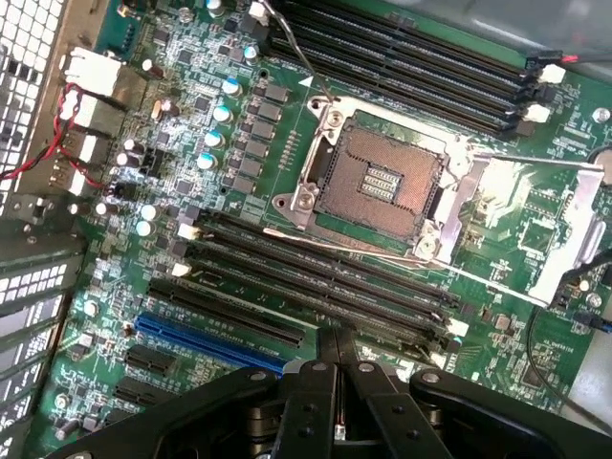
**Does the bare CPU socket fit in 13 centimeters of space side to side? Write 1 for yes and 0 for no.**
1

**Could you estimate how far the bare CPU socket is from the camera? (in centimetres) Reply in plain English.**
Seen from the camera, the bare CPU socket lies at a depth of 20.4 centimeters.

**Estimate the distance between the camera and the slot bank. (in centimetres) Reply in plain English.**
The slot bank lies at roughly 20.7 centimeters from the camera.

